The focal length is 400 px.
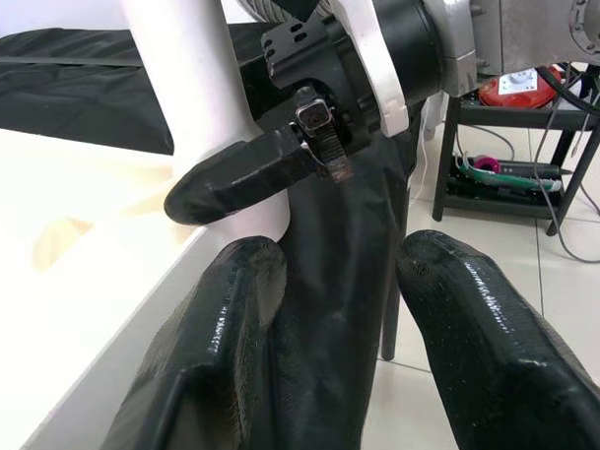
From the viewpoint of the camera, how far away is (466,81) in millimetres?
156

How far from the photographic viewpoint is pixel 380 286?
0.20m

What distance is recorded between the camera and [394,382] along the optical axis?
2.644ft

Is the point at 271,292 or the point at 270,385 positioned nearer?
the point at 271,292

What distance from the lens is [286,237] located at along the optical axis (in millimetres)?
224

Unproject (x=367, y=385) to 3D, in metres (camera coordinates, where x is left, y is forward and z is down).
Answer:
(-0.029, 0.171, 0.068)

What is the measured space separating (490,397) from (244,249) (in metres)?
0.05

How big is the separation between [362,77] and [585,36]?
0.08 m

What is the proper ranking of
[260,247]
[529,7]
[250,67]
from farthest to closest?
[250,67], [529,7], [260,247]

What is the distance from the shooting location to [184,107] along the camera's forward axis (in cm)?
17.1

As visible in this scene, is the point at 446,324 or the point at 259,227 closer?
the point at 446,324

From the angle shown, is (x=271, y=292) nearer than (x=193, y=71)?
Yes

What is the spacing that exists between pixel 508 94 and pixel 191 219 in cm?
91.9

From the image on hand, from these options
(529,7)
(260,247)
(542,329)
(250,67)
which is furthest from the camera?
(250,67)

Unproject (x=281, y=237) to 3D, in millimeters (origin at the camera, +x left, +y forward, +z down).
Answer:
(11, 222, 7)

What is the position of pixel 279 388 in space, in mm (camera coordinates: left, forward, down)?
(9, 170, 69)

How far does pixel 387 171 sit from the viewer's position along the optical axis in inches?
10.14

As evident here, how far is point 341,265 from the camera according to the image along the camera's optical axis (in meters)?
0.21

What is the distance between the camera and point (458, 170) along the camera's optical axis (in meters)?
1.04

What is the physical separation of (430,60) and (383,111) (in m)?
0.03

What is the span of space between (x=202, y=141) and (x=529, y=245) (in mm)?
1055

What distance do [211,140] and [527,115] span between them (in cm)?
89.9

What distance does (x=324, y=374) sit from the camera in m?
0.17
